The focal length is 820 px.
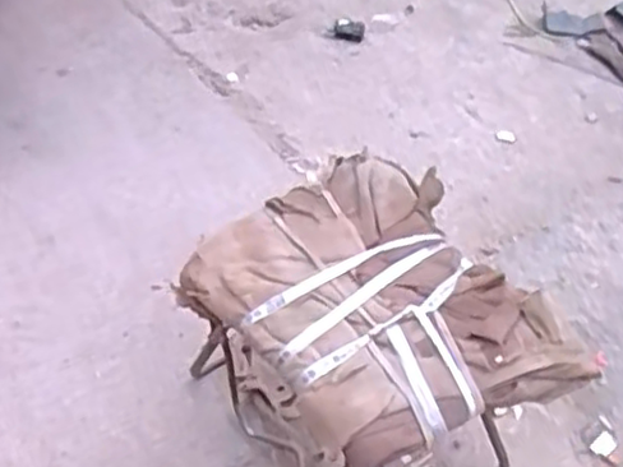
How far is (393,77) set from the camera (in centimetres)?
117.8

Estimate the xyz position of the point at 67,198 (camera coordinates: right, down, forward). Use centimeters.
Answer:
(-29.9, -4.3, 99.2)

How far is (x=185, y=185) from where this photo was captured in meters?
1.02

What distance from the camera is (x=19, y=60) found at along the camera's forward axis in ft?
3.77

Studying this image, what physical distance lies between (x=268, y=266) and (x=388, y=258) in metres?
0.10

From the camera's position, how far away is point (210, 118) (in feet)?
3.59

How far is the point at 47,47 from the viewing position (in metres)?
1.17

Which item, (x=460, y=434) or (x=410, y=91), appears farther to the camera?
(x=410, y=91)

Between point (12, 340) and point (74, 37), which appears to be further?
point (74, 37)

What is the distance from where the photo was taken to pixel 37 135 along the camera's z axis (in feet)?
3.54

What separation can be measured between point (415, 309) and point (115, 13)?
32.40 inches

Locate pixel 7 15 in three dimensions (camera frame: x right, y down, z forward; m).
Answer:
(-0.462, -0.330, 1.230)

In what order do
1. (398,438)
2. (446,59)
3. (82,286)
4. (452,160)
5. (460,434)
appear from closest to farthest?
(398,438), (460,434), (82,286), (452,160), (446,59)

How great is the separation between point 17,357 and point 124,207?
0.23 m

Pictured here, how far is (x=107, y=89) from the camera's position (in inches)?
44.58

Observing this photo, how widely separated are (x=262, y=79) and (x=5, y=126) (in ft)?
1.17

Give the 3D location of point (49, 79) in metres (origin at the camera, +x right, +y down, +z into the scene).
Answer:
(-0.367, -0.215, 1.135)

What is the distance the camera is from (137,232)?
3.206 feet

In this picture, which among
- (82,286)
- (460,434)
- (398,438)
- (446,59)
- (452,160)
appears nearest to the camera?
(398,438)

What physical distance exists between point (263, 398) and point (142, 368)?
0.448ft

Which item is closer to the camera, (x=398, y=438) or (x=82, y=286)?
(x=398, y=438)

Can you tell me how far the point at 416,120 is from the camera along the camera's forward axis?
112.8 cm

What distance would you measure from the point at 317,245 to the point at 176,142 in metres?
0.45
